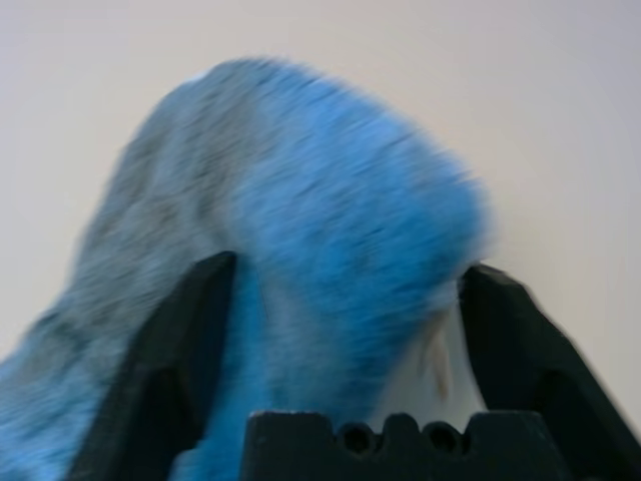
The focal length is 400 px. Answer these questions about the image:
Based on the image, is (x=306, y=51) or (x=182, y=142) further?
(x=306, y=51)

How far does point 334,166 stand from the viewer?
118 millimetres

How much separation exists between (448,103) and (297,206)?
0.411ft

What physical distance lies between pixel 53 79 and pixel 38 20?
31 millimetres

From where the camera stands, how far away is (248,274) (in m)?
0.12

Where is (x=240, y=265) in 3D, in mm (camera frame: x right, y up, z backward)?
(-23, -8, -123)

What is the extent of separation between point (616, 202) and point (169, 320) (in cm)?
22.4

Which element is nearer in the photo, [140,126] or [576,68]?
[140,126]

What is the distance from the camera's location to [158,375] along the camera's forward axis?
0.246 feet

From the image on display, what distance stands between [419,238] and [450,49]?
0.498 ft

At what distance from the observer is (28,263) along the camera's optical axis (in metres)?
0.14

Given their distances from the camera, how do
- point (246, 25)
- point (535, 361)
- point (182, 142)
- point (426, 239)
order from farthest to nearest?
point (246, 25), point (182, 142), point (426, 239), point (535, 361)

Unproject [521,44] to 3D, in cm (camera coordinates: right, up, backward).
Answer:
(11.7, 11.1, -22.1)

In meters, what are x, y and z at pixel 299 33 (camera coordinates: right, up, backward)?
(-0.007, 0.103, -0.195)

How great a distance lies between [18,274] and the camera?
0.14 m

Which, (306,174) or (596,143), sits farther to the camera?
(596,143)

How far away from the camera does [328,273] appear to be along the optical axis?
113 millimetres

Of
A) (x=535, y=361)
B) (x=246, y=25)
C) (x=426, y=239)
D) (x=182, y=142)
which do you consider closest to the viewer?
(x=535, y=361)

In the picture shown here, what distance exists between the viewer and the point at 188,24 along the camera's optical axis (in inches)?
7.25

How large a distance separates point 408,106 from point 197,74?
10.2 centimetres

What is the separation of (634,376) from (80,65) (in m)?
0.28

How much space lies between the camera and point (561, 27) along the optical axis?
23.1 centimetres

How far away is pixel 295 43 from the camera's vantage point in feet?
0.63
